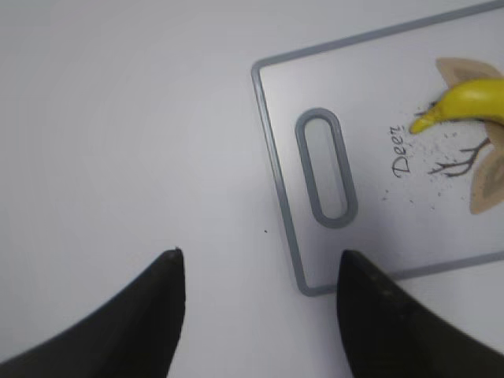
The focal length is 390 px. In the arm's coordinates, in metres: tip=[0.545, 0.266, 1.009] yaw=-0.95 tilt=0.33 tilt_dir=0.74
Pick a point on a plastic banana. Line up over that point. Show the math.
Plastic banana: at (475, 98)
Where the gripper would land: (267, 207)
Gap right in the image ≈ 0.155 m
Gap up in the image ≈ 0.087 m
Image right, in the arm's axes = (cos(yaw), sin(yaw)) = (cos(-0.95), sin(-0.95)) = (0.582, -0.813)
Image up, in the arm's axes = (-sin(yaw), cos(yaw)) = (0.813, 0.582)
Move = gap right × image right + gap up × image up = 0.155 × (0.582, -0.813) + 0.087 × (0.813, 0.582) = (0.161, -0.075) m
Target = tip + move = (0.545, 0.266) + (0.161, -0.075) = (0.706, 0.191) m
Distance to move = √(0.161² + (-0.075)²) = 0.178 m
Lined up before the move (within 0.02 m)? 0.178 ≥ 0.02, so no
